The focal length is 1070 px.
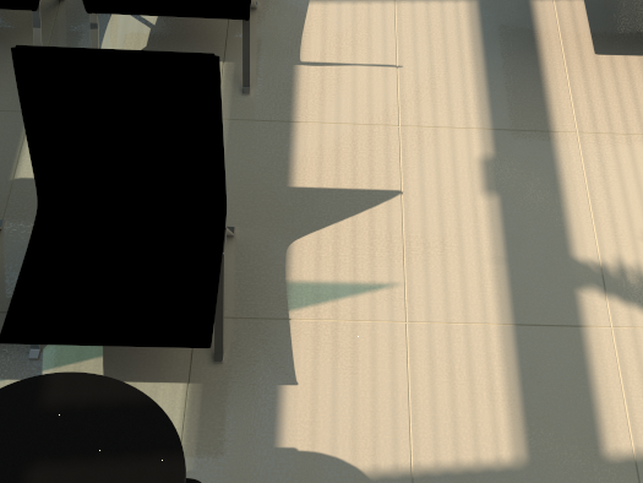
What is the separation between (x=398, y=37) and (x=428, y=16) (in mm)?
232

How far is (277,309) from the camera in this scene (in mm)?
4211

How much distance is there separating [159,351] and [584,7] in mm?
2950

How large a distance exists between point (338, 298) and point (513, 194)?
972 millimetres

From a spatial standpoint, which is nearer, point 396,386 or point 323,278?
point 396,386

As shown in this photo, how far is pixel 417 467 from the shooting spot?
3.73 meters

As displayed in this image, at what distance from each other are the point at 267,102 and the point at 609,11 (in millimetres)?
1880

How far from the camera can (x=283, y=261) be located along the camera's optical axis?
4.38 meters

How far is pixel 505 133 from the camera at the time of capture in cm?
493

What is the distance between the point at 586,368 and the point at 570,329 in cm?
19

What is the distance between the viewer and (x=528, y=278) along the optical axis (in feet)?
14.2

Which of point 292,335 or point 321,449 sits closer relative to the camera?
point 321,449

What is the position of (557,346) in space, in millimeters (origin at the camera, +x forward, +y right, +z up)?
(4108, 924, -407)

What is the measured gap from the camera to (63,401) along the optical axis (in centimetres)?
299

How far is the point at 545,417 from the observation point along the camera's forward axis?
388 centimetres

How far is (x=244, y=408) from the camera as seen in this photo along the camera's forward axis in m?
3.90

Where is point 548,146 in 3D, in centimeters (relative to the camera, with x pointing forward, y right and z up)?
(487, 103, 43)

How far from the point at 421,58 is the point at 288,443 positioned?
2257 mm

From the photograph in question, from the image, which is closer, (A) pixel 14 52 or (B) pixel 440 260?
(A) pixel 14 52

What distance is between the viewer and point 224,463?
147 inches

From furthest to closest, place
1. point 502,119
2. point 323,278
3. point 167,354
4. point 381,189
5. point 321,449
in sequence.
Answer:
point 502,119
point 381,189
point 323,278
point 167,354
point 321,449

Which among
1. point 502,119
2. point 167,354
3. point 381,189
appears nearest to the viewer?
point 167,354

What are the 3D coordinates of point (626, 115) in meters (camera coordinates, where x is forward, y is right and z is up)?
(5.03, 1.43, 0.59)
